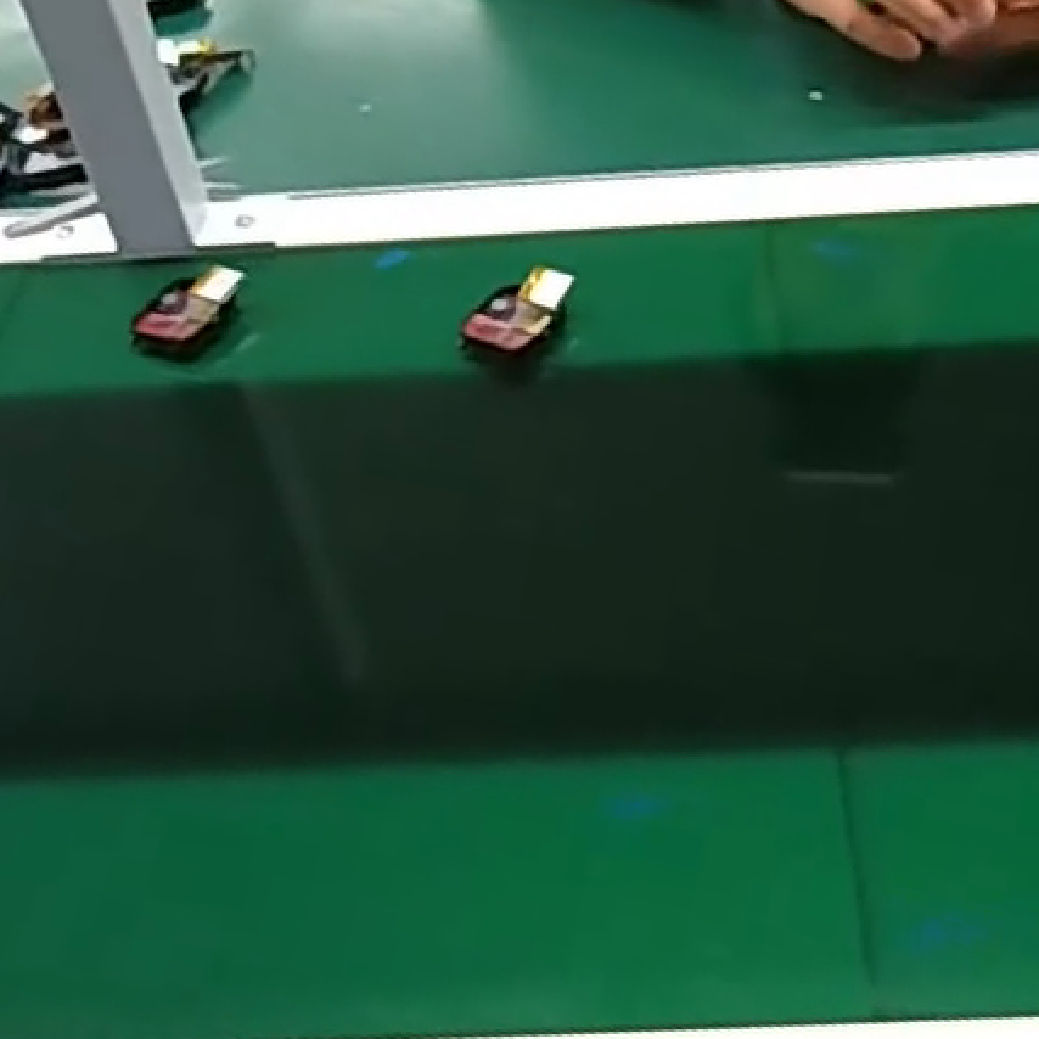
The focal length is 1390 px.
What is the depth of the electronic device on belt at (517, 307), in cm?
63.1
